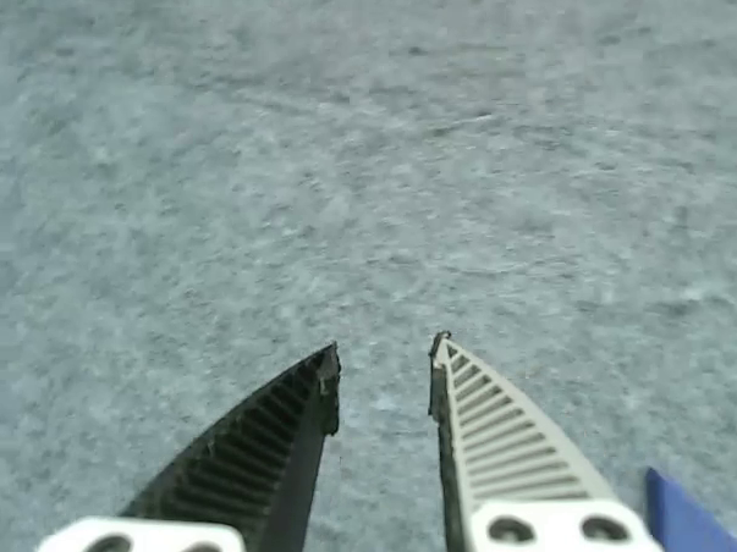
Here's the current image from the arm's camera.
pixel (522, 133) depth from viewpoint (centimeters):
16.7
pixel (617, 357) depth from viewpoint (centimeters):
15.8
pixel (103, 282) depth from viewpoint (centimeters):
18.0
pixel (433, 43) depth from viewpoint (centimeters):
17.3
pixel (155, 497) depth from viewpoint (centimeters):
8.2
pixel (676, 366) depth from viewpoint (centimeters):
15.6
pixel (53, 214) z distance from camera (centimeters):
18.4
